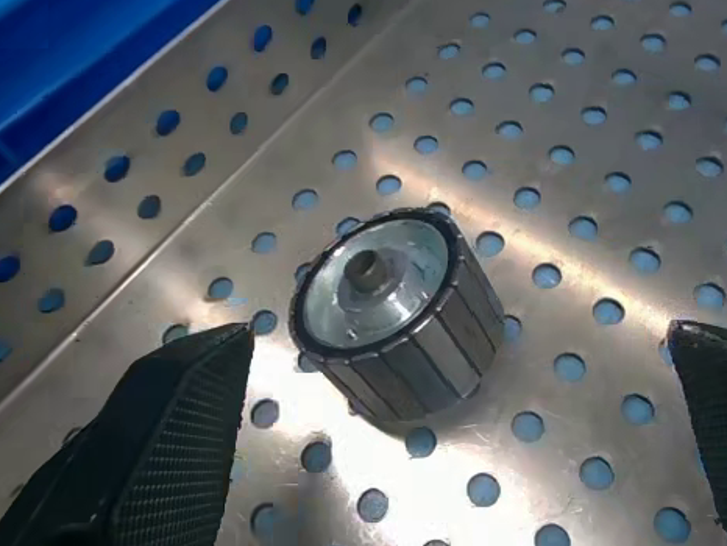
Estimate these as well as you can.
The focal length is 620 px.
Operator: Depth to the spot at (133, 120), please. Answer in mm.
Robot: Roughly 139 mm from the viewpoint.
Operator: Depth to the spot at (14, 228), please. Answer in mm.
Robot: Roughly 131 mm from the viewpoint.
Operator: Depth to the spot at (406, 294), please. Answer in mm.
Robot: Roughly 113 mm from the viewpoint.
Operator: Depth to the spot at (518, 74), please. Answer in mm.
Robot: Roughly 172 mm from the viewpoint.
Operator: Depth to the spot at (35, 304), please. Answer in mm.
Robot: Roughly 144 mm from the viewpoint.
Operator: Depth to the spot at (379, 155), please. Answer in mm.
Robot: Roughly 166 mm from the viewpoint.
